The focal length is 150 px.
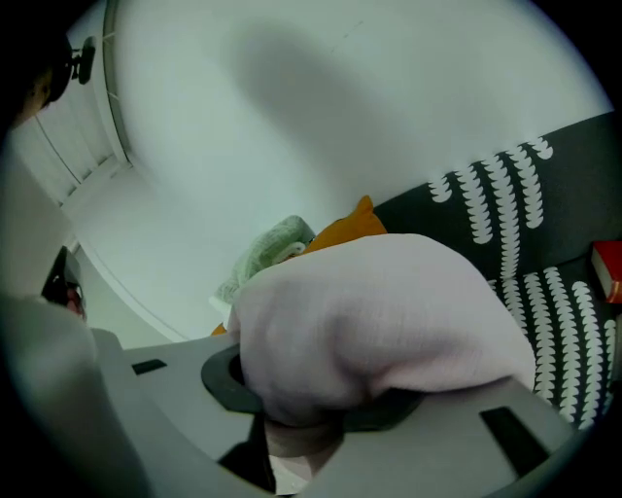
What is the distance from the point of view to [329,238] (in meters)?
0.366

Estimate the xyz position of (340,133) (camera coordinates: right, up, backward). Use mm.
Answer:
(69, 283, -304)

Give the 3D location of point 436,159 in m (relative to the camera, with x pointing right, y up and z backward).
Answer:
(0.280, 0.202, -0.240)

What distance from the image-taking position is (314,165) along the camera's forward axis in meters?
0.403

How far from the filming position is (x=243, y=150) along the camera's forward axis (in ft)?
1.483

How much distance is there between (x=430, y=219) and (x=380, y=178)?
16.2 cm

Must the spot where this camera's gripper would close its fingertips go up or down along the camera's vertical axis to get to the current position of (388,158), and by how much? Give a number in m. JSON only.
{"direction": "up", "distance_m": 0.271}

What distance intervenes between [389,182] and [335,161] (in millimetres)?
154

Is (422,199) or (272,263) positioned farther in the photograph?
(272,263)

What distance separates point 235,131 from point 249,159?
11.1 centimetres

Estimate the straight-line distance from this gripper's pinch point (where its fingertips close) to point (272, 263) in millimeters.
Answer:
437

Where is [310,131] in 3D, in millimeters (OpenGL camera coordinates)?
(-6, 311, -329)

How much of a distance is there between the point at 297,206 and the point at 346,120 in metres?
0.347

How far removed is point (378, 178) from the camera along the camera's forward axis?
347mm

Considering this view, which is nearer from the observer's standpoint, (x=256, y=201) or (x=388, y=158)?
(x=388, y=158)

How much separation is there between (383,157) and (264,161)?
0.386 meters

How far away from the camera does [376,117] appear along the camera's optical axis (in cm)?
24.1

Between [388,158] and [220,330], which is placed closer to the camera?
[388,158]

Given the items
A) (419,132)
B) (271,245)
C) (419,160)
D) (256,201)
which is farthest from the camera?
(256,201)

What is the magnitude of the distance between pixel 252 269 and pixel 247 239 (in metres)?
0.523

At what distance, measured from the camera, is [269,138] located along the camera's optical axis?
387 mm

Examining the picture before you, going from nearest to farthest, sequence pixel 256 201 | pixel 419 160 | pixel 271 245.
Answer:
pixel 419 160
pixel 271 245
pixel 256 201

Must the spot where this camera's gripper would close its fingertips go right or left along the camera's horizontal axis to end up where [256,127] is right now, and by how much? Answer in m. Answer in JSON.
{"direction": "left", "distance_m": 0.173}

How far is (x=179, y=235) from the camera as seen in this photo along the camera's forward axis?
97.6cm

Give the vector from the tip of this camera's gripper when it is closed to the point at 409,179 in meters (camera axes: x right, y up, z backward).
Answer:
(0.249, 0.226, -0.201)

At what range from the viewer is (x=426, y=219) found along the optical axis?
0.975 feet

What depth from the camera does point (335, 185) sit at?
421 mm
